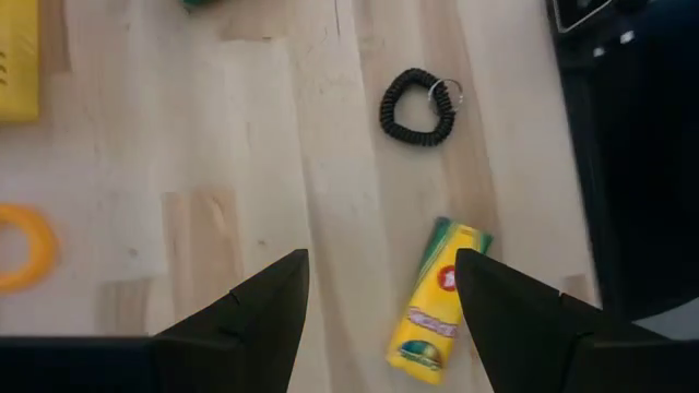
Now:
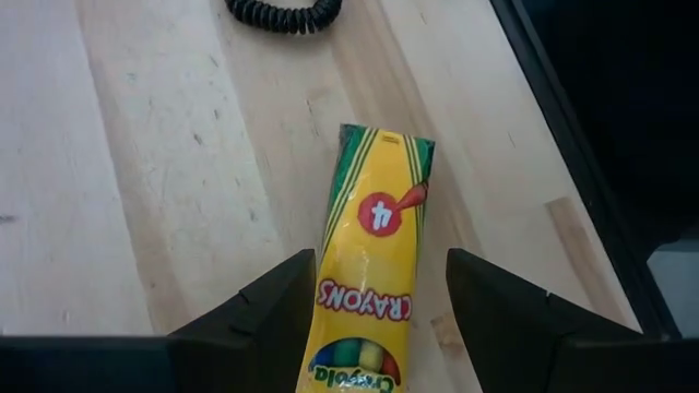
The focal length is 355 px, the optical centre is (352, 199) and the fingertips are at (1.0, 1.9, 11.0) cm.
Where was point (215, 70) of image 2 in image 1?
[367, 164]
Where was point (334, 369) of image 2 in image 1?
[410, 353]
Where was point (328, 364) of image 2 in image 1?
[407, 350]
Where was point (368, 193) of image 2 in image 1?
[445, 265]
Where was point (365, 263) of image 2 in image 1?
[436, 304]
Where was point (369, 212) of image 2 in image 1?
[444, 275]
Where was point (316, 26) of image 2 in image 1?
[433, 142]
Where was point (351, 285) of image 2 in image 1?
[427, 313]
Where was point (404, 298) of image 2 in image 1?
[454, 326]
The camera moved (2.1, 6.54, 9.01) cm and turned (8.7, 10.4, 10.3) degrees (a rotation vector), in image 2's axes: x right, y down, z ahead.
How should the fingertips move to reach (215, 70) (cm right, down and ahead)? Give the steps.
In image 1: (367, 164)
Lens distortion: small
Corrected for the turn = (367, 164) rotated by (-8.7, -10.4, -10.3) degrees = (301, 222)
Disparity in y = 222 − 70 = 152 px
Pixels from centre = 222 − 199 = 23 px
Depth = (focal length × move down − pixels from centre × move ahead) ÷ disparity = (355 × 6.54 − 23 × 9.01) ÷ 152 = (2321.7 − 207.23) ÷ 152 = 2114.47 ÷ 152 = 13.9 cm
Right of the camera = (x − centre x) × depth ÷ focal length = (215 − 352) × 13.9 ÷ 355 = -5.4 cm
Down from the camera = (y − centre y) × depth ÷ focal length = (70 − 199) × 13.9 ÷ 355 = -5.1 cm
From the fingertips = (right, down, depth) − fingertips = (-5.4, -5.1, 13.9) − (1.0, 1.9, 11.0) = (-6.4, -7.0, 2.9) cm
If I closed now, would that point be between the fingertips? no
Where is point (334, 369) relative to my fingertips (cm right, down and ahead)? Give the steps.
In image 1: (410, 353)
Lens distortion: small
Corrected for the turn = (410, 353) rotated by (-8.7, -10.4, -10.3) degrees = (380, 410)
Disparity in x = 380 − 334 = 46 px
Pixels from centre = 380 − 352 = 28 px
Depth = (focal length × move right − pixels from centre × move ahead) ÷ disparity = (355 × 2.1 − 28 × 9.01) ÷ 46 = (745.5 − 252.28) ÷ 46 = 493.22 ÷ 46 = 10.7 cm
Right of the camera = (x − centre x) × depth ÷ focal length = (334 − 352) × 10.7 ÷ 355 = -0.5 cm
Down from the camera = (y − centre y) × depth ÷ focal length = (369 − 199) × 10.7 ÷ 355 = 5.1 cm
From the fingertips = (right, down, depth) − fingertips = (-0.5, 5.1, 10.7) − (1.0, 1.9, 11.0) = (-1.5, 3.2, -0.3) cm
If I closed now, would that point be between the fingertips? no
